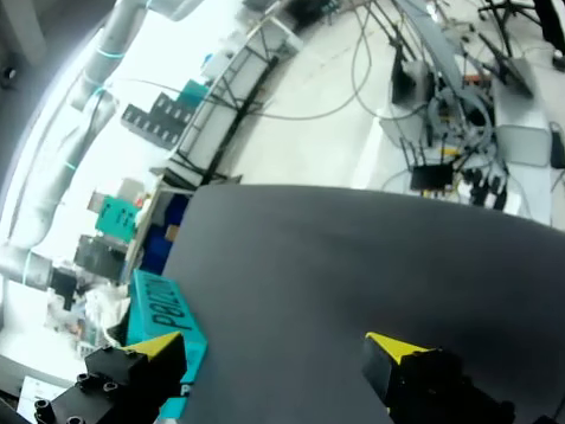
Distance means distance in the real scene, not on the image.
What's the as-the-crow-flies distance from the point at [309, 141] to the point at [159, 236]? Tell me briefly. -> My estimate is 1943 mm.
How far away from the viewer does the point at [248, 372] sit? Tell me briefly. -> Looks like 377 mm.
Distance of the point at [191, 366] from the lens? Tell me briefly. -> Close to 478 mm.
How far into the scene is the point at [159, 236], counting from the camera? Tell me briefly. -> Depth: 2633 mm.
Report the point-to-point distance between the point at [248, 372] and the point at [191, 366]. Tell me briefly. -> Roughly 200 mm.
